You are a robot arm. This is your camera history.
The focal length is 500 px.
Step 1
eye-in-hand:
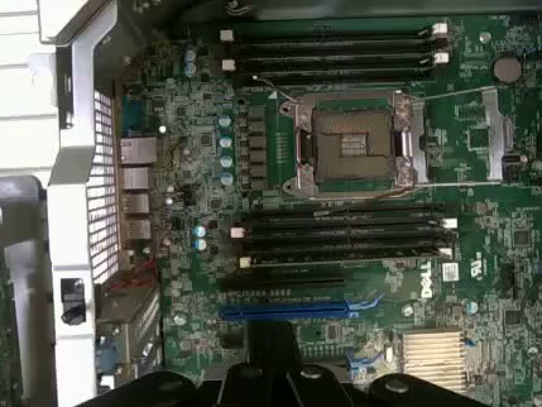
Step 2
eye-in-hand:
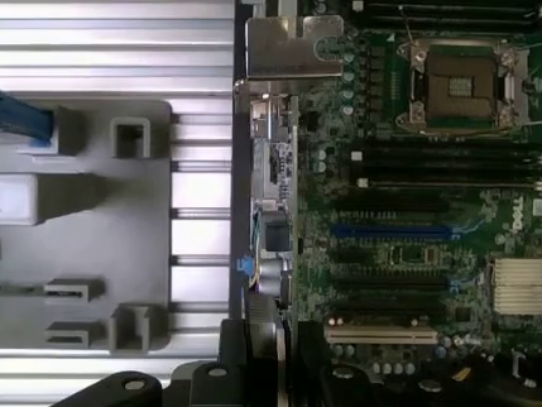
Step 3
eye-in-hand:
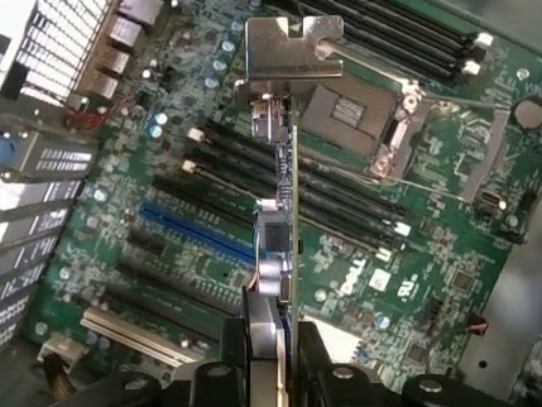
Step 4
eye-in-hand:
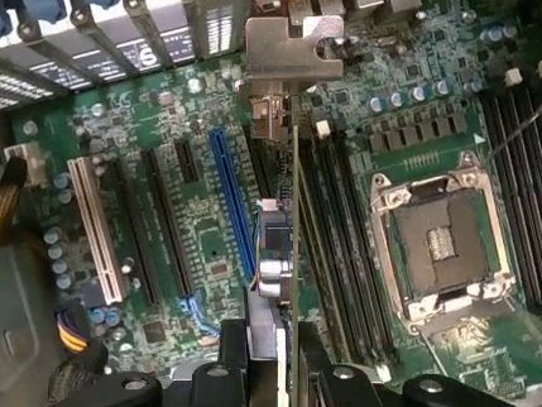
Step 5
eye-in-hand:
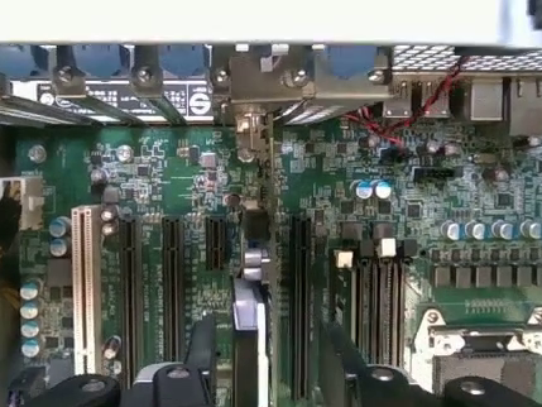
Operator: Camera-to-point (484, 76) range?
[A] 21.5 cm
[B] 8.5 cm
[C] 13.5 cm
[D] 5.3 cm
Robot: A
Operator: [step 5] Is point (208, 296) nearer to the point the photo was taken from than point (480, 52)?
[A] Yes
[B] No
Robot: B
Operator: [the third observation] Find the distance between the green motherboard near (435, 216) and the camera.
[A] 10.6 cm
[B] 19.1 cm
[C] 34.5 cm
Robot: C
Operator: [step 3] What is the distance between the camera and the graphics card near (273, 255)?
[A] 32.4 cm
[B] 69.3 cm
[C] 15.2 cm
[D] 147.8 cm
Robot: C
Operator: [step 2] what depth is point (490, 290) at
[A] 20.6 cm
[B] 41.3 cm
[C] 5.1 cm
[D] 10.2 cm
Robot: B
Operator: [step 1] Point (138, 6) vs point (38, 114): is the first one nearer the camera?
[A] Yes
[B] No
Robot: A
